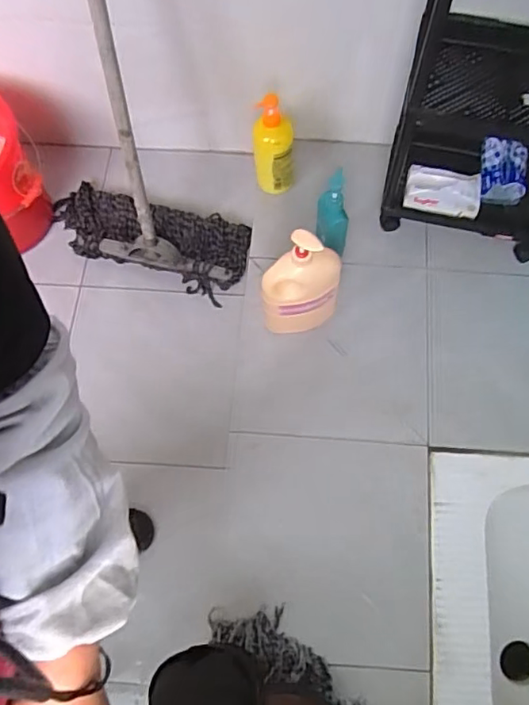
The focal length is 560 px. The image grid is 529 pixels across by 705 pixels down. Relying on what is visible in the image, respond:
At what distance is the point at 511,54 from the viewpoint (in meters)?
0.990

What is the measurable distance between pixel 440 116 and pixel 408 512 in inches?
28.38

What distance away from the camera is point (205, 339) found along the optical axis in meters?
1.263

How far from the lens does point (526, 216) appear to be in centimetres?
114.3

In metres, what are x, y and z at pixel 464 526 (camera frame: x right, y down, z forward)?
(0.378, 0.325, 1.019)

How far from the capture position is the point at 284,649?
95.4 cm

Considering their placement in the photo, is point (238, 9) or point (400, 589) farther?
point (238, 9)

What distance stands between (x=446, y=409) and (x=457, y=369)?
0.097 m

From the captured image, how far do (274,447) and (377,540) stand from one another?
0.263m

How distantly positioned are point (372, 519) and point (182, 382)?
501mm

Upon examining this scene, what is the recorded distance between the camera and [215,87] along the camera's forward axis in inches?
50.12

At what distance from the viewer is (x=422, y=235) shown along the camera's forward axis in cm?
121.2

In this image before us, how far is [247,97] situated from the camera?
1.301 metres

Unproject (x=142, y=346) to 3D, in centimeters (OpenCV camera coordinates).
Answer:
(-27.3, -1.3, 130.5)

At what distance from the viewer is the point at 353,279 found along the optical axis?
121.1 cm

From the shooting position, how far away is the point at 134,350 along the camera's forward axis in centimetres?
130.8

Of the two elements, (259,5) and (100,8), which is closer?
(100,8)

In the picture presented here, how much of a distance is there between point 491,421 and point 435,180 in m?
0.521

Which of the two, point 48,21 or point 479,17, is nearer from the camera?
point 479,17

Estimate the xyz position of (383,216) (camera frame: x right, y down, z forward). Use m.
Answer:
(0.263, -0.295, 1.199)

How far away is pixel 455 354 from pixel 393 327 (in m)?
0.143

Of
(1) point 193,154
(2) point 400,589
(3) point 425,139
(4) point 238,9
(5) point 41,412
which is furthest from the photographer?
(1) point 193,154

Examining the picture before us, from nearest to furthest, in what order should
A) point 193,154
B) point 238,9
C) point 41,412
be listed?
1. point 41,412
2. point 238,9
3. point 193,154
